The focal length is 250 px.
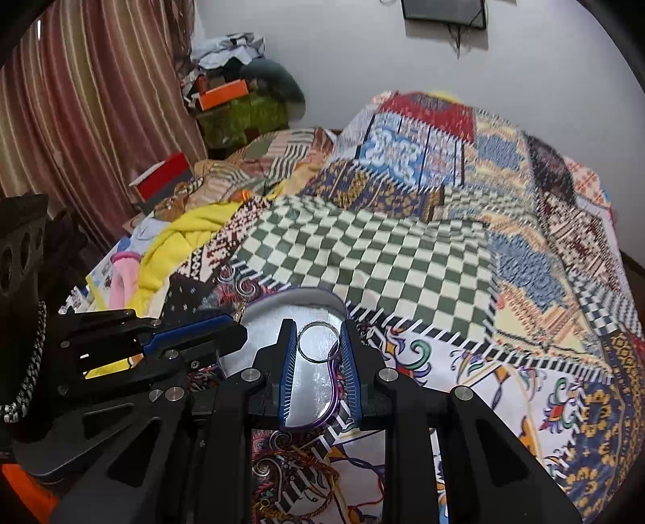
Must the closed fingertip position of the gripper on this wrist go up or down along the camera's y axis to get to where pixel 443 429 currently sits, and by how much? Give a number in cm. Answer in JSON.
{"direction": "down", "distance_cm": 1.8}

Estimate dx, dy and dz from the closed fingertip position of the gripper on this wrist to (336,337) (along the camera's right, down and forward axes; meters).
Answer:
(0.014, 0.011, 0.033)

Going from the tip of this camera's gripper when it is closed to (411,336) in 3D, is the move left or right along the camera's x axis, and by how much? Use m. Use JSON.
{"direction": "right", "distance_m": 0.065}

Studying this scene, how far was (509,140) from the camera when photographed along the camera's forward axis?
394 mm

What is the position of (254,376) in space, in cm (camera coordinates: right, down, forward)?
(-2.0, 3.7, 7.6)

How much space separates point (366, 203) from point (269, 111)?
1322mm

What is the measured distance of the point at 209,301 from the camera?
0.21 meters

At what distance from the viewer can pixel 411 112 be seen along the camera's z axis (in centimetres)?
46.3

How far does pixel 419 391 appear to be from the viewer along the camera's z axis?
0.224ft

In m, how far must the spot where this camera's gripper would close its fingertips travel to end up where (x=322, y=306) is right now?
0.05

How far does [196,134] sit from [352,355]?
176.8 centimetres

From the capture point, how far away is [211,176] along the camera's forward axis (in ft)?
2.50

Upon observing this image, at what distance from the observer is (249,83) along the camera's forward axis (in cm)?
109.8

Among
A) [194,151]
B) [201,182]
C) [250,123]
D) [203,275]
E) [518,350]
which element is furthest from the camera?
[194,151]

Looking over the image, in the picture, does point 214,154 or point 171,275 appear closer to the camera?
point 171,275

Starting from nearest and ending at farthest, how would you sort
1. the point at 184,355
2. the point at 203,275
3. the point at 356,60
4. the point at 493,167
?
1. the point at 184,355
2. the point at 203,275
3. the point at 493,167
4. the point at 356,60

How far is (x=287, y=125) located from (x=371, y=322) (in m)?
1.73

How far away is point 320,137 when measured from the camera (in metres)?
0.84

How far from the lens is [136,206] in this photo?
4.196ft

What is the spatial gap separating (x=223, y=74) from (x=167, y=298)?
1397mm

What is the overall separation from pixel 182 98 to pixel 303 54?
0.83 metres

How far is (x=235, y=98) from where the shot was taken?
1.10m

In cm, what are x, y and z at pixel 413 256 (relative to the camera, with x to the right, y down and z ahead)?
(8.5, -0.9, 20.2)

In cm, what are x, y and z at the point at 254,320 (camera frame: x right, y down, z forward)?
(-4.4, 4.0, 17.7)

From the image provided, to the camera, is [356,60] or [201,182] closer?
[201,182]

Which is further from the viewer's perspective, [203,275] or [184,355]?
[203,275]

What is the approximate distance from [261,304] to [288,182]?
0.38 metres
